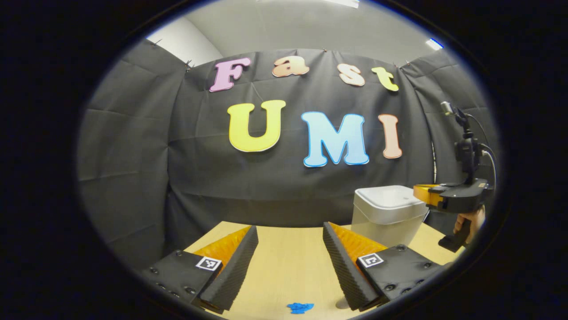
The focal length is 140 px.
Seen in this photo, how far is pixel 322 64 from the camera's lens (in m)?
0.720

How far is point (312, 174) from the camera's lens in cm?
72.2

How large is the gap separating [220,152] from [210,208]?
406 mm

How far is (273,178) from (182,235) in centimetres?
94.1

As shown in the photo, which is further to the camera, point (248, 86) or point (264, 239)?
point (248, 86)

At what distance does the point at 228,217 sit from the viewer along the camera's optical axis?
29.82 inches

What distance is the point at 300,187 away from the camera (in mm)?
725

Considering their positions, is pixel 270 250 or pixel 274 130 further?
pixel 274 130

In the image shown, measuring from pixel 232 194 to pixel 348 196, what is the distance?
652 millimetres

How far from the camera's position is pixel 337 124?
716mm

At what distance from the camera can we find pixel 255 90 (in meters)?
0.751

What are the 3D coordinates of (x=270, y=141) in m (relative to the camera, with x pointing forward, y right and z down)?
(0.742, -0.077, -0.132)

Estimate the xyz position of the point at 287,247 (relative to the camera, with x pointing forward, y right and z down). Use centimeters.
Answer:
(53.2, 1.1, 42.8)

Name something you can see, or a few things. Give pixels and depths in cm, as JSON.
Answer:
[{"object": "wooden desktop", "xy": [288, 266], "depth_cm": 39.8}]

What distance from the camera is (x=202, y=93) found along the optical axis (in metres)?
0.770

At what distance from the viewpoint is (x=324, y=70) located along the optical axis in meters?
0.717

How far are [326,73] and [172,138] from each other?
46.07 inches
